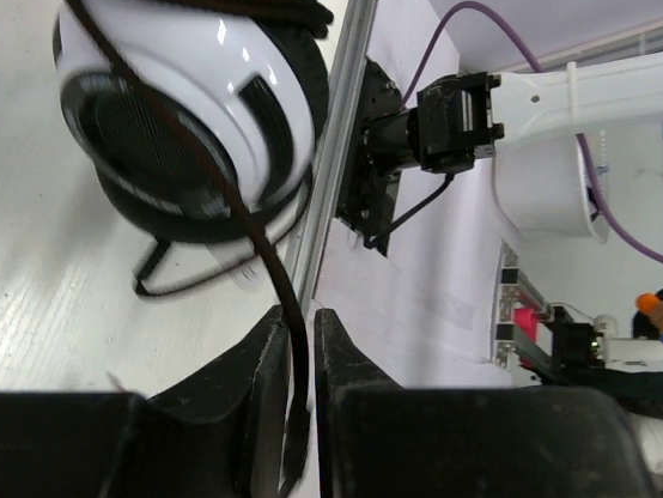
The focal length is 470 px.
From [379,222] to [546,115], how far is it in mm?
205

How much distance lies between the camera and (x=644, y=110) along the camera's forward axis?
0.39 metres

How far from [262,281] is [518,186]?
59.2 cm

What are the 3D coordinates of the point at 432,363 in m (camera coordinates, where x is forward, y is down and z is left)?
(0.648, 0.159, -0.140)

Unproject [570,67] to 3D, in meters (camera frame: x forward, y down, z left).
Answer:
(0.415, -0.157, -0.207)

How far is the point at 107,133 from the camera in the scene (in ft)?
0.54

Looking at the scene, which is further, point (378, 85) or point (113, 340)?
point (378, 85)

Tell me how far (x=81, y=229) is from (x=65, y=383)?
0.09 metres

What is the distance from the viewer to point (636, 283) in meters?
1.93

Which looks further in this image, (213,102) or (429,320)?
(429,320)

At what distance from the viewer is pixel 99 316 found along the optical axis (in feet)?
0.95

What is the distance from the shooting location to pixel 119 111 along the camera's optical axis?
153 millimetres

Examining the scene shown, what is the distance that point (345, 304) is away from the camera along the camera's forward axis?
19.43 inches

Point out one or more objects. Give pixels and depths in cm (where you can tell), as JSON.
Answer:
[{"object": "thin black cord", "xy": [260, 243]}, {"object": "white ear cup", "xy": [204, 82], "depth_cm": 14.1}]

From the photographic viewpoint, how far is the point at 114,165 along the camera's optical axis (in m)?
0.18

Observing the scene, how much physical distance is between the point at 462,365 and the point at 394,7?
0.52m

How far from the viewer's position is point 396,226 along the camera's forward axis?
587mm

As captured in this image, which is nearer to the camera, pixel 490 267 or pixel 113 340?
pixel 113 340
